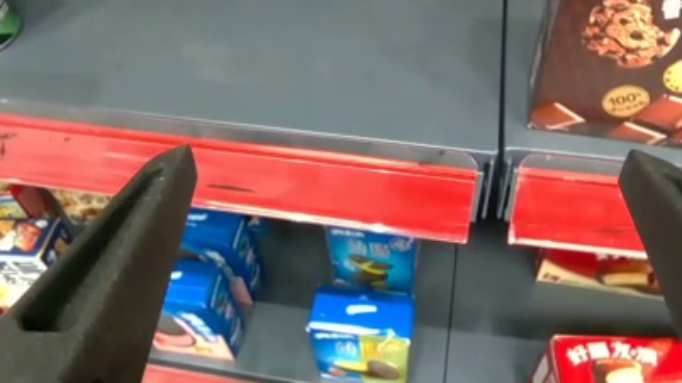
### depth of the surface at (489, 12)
Around 35.5 centimetres

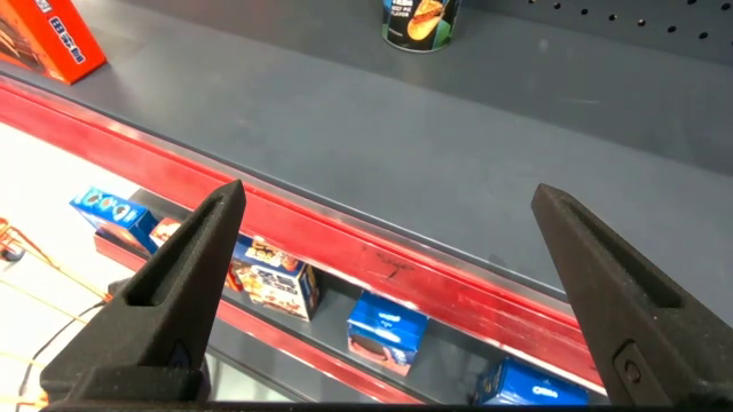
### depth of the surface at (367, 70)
Around 35.3 centimetres

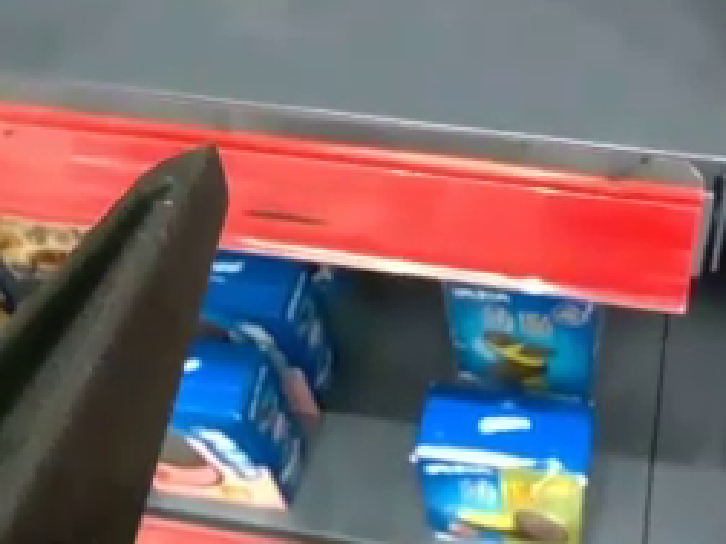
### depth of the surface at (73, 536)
Around 8.8 centimetres

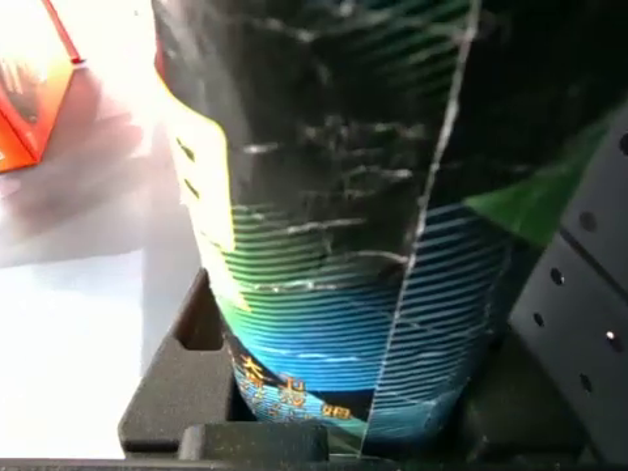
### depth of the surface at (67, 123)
Around 35.3 centimetres

